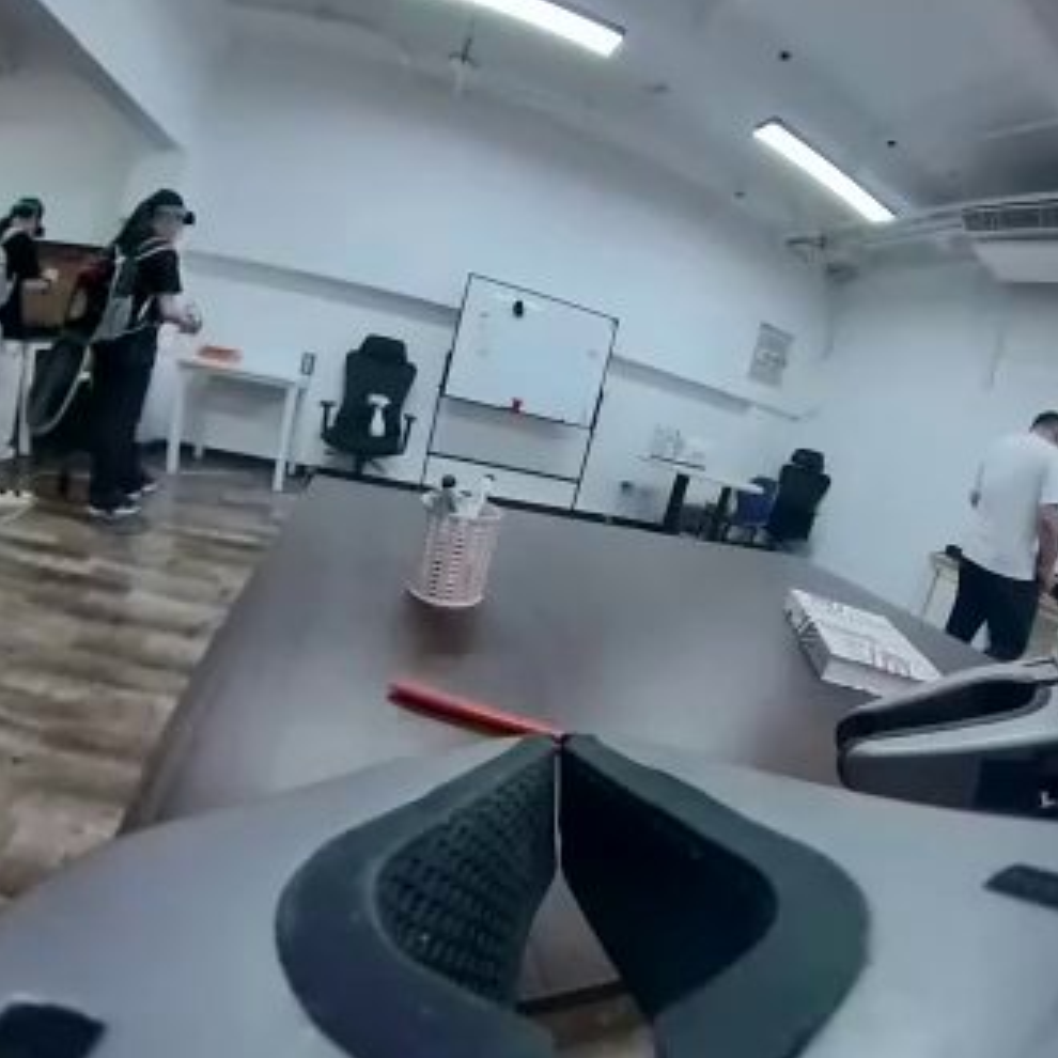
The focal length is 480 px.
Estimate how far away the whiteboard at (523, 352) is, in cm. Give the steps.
True size ≈ 113.7 cm
Endpoints: (457, 334), (603, 374)
Size in the image = √((603 - 457)² + (374 - 334)²) = 151 px
Distance from the camera = focal length · true size / size in the image = 480 · 113.7 / 151 = 361.4 cm
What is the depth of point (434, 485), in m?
3.656
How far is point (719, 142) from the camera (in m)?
3.088
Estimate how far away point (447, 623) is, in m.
0.445
